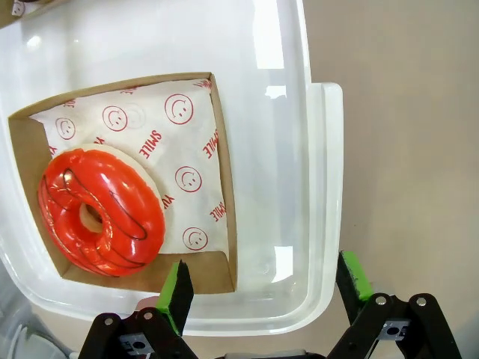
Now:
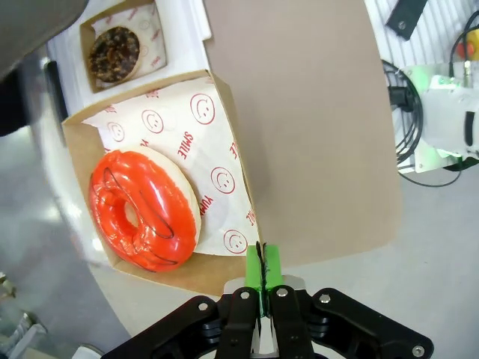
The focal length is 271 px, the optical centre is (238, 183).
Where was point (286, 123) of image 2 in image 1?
[424, 156]
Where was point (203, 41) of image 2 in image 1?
out of view
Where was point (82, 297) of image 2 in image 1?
hidden
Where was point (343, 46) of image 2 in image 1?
out of view
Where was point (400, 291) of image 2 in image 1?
hidden
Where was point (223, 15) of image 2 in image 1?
out of view
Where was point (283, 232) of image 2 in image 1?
hidden
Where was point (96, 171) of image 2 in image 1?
moved
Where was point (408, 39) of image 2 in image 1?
out of view
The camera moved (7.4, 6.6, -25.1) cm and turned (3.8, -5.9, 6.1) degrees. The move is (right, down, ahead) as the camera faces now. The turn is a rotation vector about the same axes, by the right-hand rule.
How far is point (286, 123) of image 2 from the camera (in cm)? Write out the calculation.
In image 1: (424, 156)
Lens distortion: too large to triangulate
Depth by eye ≈ 40.0 cm
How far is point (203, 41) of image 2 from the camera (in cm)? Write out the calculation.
In image 1: out of view, so can't triangulate
Depth by eye ≈ 36.8 cm
